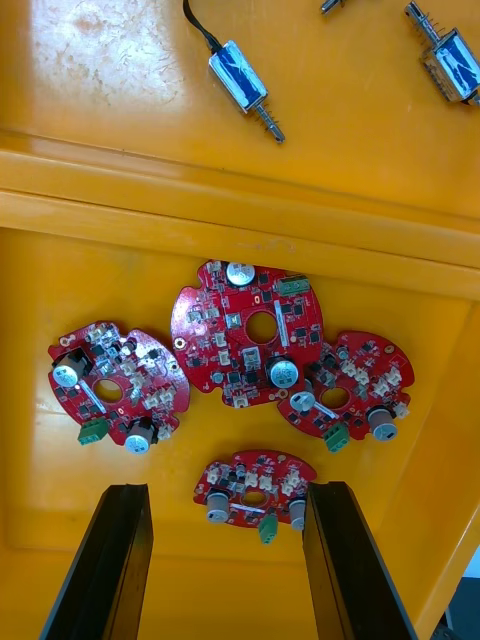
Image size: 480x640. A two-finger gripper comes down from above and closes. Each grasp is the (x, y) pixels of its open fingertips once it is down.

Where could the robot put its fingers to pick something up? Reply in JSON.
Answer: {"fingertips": [[223, 125], [278, 74]]}

